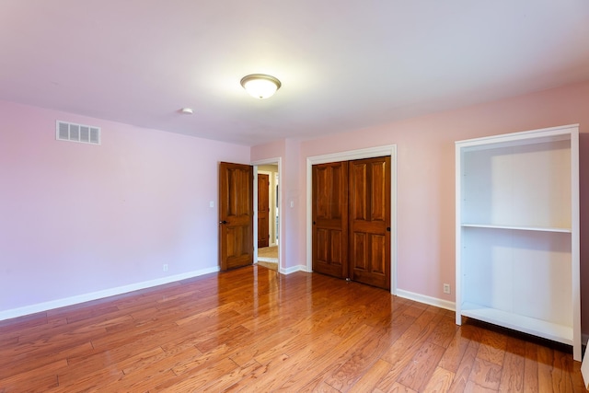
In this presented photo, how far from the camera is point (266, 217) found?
270 inches

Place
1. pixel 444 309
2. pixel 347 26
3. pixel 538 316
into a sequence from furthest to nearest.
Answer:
1. pixel 444 309
2. pixel 538 316
3. pixel 347 26

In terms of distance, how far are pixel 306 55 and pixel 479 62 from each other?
1354 mm

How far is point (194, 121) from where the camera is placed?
3.47m

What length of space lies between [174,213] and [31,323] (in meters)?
2.01

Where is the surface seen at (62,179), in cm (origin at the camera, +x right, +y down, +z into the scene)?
(-293, -22, 314)

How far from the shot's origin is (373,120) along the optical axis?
3422 mm

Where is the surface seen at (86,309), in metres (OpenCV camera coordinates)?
(-2.55, 1.39, 3.06)

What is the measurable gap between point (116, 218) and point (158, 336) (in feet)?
6.37

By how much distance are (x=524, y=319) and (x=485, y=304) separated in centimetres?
36

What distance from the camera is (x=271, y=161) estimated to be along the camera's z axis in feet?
15.5

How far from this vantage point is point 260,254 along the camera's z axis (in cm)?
608

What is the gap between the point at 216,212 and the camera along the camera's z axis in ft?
15.4

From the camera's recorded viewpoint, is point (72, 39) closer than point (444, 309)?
Yes

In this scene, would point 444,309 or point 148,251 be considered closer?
point 444,309

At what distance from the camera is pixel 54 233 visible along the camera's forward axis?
309cm

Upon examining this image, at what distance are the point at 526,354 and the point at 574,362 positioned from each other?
31cm

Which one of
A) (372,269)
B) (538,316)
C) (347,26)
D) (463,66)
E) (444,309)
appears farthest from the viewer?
(372,269)

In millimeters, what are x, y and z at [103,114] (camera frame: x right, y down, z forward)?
(-2450, -1051, 3197)

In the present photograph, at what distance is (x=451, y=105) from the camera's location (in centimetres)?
284

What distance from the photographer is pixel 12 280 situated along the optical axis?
9.35ft

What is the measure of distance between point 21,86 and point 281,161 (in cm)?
324

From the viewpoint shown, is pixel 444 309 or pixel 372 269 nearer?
pixel 444 309
